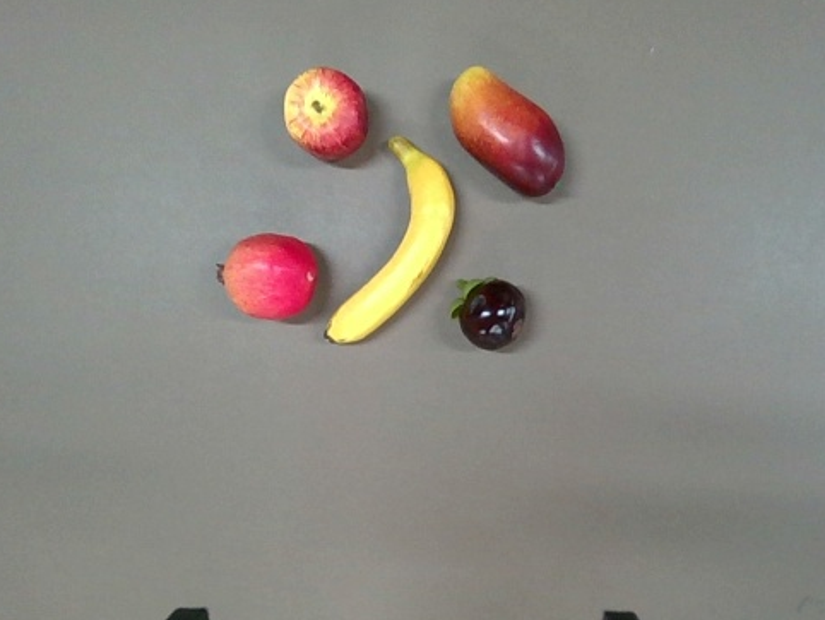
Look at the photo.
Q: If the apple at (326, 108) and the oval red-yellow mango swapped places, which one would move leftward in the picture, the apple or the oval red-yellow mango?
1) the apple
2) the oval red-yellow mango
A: 2)
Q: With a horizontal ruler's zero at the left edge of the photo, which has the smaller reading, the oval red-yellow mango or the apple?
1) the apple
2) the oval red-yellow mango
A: 1)
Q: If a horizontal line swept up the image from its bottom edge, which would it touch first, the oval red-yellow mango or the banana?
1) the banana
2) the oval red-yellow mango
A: 1)
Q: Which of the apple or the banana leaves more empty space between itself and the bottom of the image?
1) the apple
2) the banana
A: 1)
